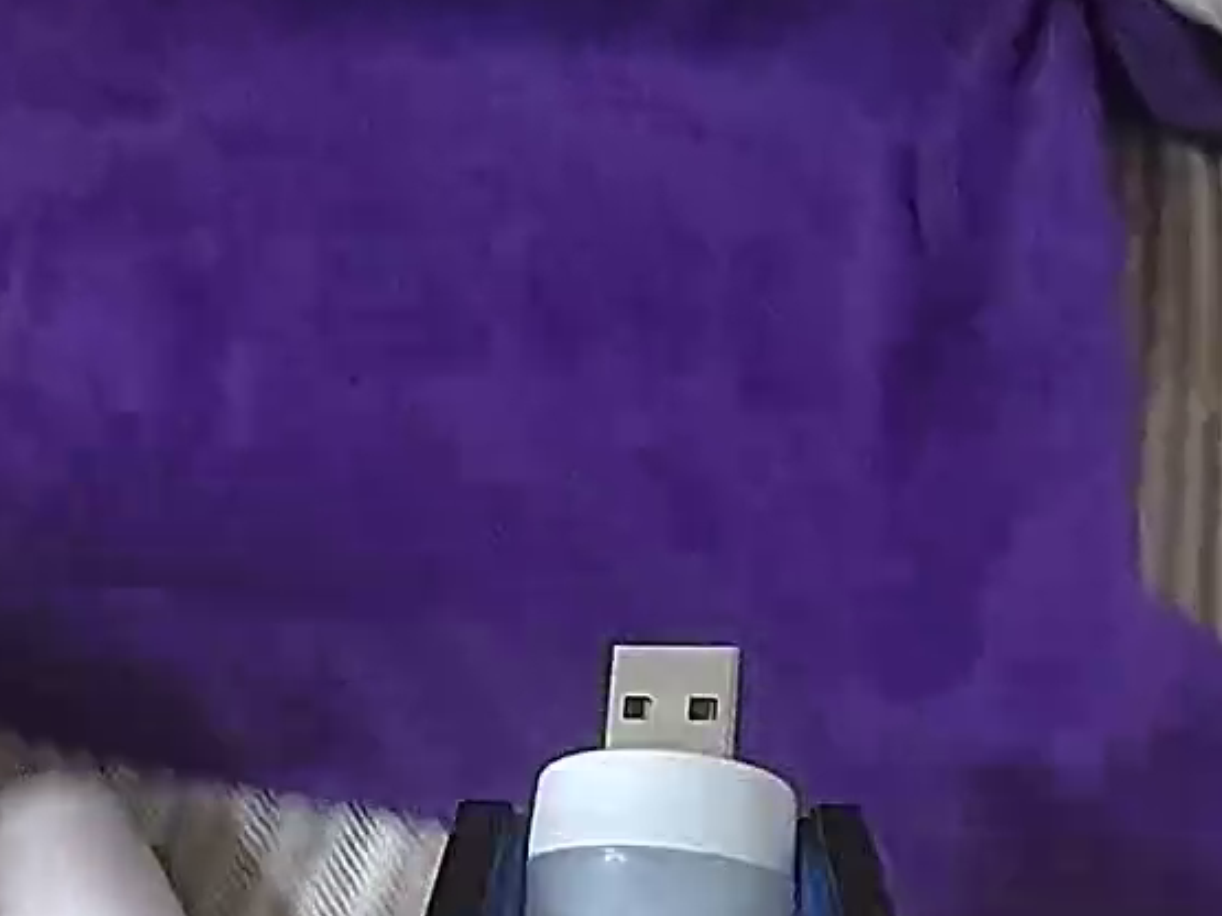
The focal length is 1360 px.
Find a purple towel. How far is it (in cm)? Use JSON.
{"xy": [234, 349], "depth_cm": 26.5}
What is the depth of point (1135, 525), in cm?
19.5
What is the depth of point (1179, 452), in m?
0.25
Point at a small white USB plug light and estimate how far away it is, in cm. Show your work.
Position in the image: (661, 846)
Opposite edges: (530, 833), (793, 850)
Span in the image = sqrt((793 - 530)^2 + (850 - 833)^2) = 264 px
Real span: about 2.3 cm
Distance = focal length * real span / span in the image = 1360 * 2.3 / 264 = 11.8 cm
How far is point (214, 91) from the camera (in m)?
0.32
